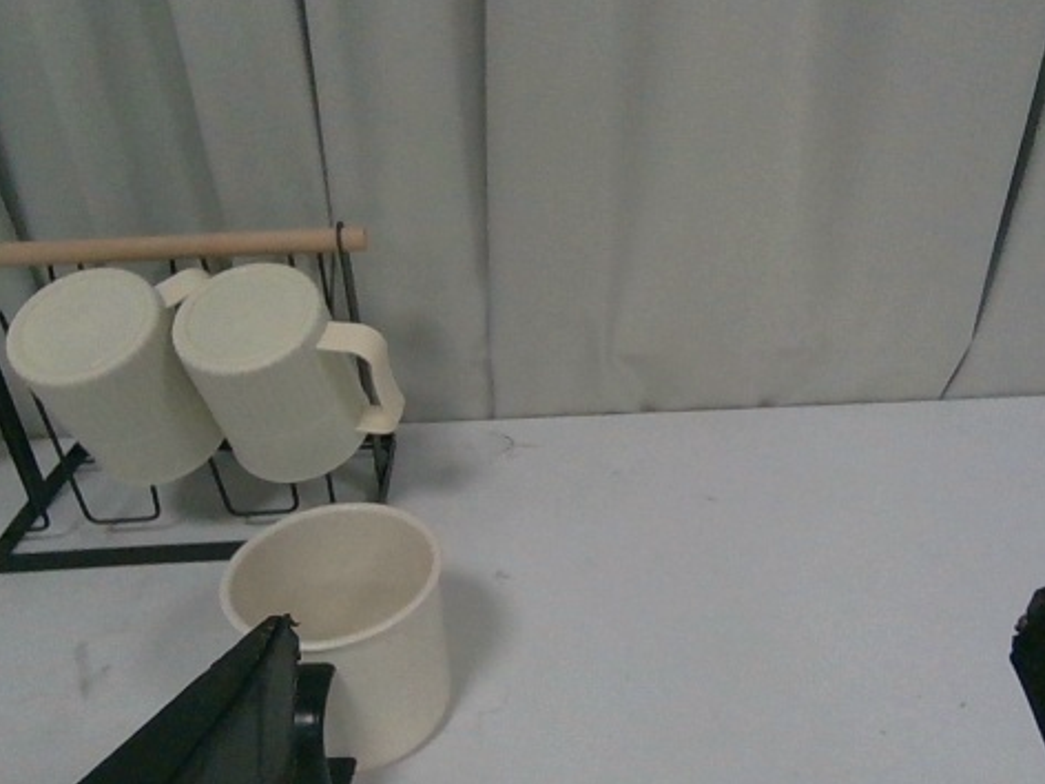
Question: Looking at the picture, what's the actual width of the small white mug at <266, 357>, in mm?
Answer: 85mm

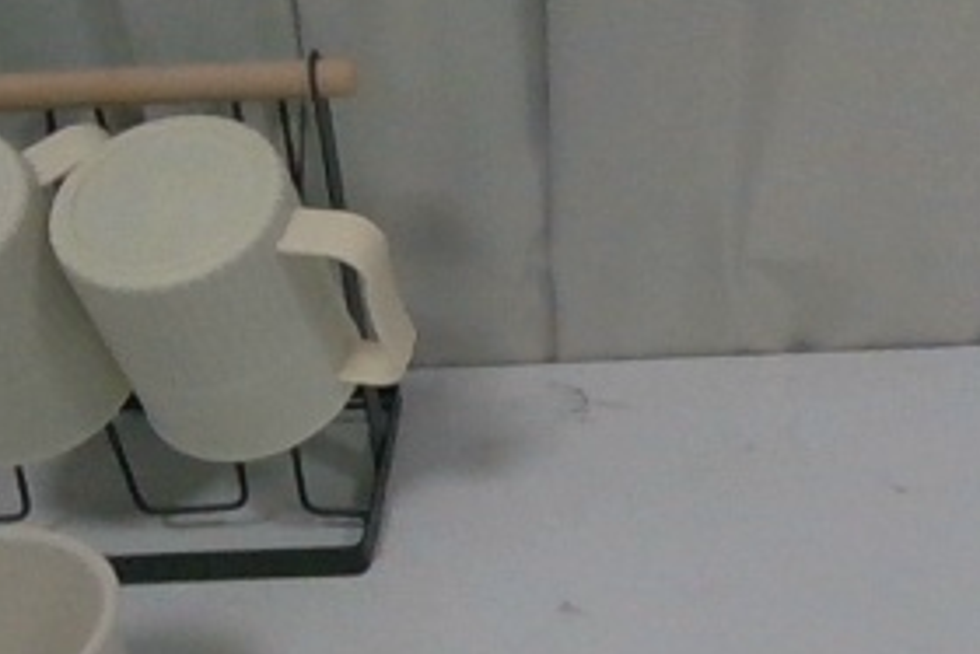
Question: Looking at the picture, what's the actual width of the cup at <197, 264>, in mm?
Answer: 81mm

